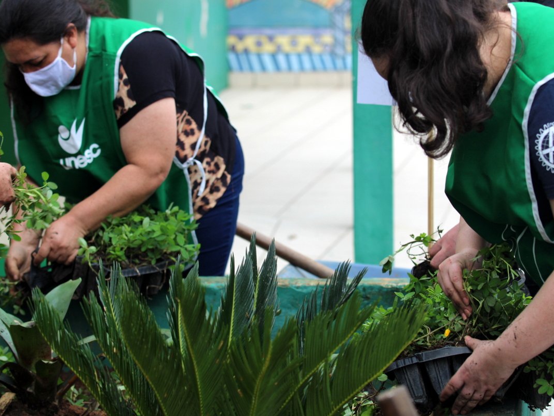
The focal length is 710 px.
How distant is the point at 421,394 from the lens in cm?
162

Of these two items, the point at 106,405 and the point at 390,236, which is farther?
the point at 390,236

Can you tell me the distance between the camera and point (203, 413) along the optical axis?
1.51m

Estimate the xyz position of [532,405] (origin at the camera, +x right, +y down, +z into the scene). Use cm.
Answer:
(59, 46, 165)

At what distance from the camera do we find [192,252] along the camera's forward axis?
237 centimetres

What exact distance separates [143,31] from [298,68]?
10.3 metres

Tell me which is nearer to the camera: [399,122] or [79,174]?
[399,122]

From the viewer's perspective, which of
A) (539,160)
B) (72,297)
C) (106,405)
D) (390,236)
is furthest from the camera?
(390,236)

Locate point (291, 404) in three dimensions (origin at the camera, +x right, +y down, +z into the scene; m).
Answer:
(0.03, 0.43, 1.58)

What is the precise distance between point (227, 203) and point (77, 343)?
1.08 metres

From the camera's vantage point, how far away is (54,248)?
2280 millimetres

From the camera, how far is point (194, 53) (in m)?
2.54

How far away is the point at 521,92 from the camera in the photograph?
53.3 inches

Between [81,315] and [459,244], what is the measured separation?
142 cm

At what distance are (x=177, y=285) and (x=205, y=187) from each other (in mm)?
1087

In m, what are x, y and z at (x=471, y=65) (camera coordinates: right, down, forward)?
(0.37, -0.27, 1.35)

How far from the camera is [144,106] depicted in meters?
2.24

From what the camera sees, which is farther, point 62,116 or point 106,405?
point 62,116

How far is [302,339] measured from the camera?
1.84m

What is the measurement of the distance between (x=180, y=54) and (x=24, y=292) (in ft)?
3.19

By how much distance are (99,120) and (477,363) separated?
1437 mm

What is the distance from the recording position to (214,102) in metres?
2.63

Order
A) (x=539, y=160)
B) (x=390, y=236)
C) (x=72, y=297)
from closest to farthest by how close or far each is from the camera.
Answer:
(x=539, y=160), (x=72, y=297), (x=390, y=236)
